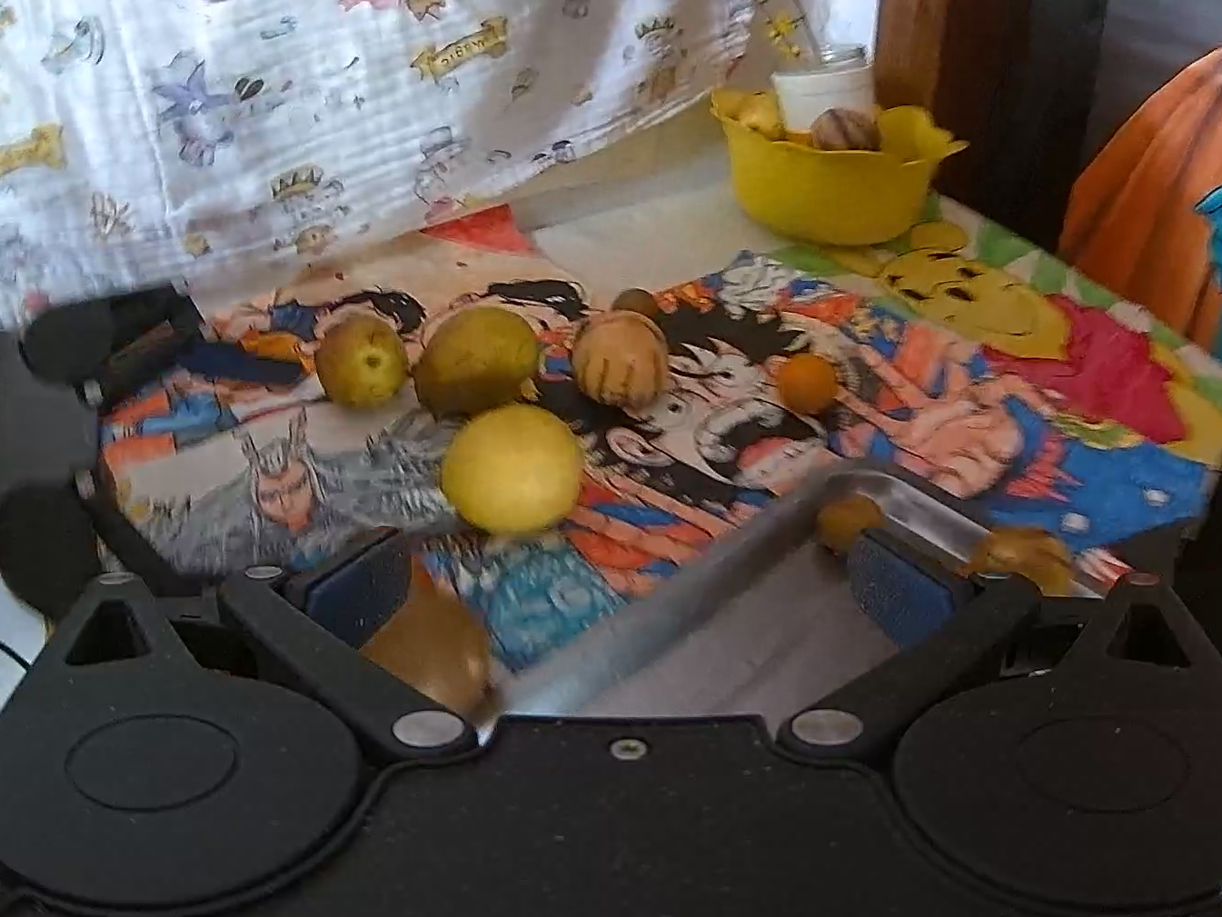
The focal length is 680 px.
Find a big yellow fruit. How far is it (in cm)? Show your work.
Pixel: (512, 466)
Edges: (456, 512), (571, 432)
Span in the image = √((571 − 456)² + (512 − 432)²) = 140 px
Real span ≈ 6.1 cm
Distance = focal length × real span ÷ span in the image = 680 × 6.1 ÷ 140 = 29.6 cm
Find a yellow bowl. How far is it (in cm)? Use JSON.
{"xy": [815, 195], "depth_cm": 49.6}
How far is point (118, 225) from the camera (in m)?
0.332
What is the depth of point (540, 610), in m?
0.262
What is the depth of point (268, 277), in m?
0.432
